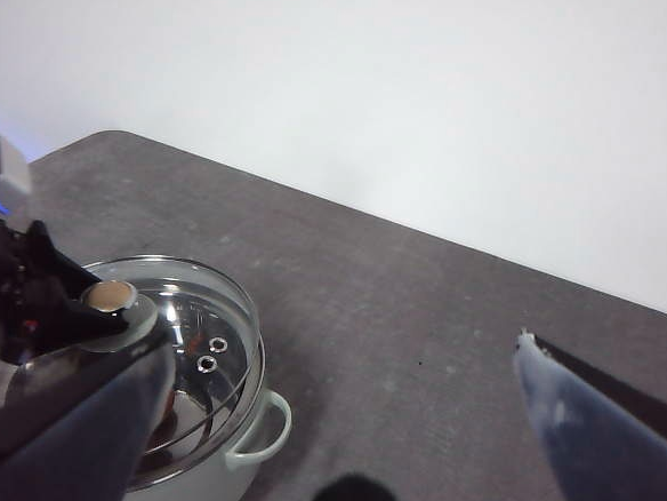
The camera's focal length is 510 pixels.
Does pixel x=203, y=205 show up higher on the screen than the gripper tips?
Yes.

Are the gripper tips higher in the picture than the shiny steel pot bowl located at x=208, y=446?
Yes.

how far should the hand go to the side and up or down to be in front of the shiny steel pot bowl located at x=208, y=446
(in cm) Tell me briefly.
Translate 10.8 cm left and 22.6 cm down.

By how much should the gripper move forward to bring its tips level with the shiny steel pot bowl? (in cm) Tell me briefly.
It's 20.9 cm.

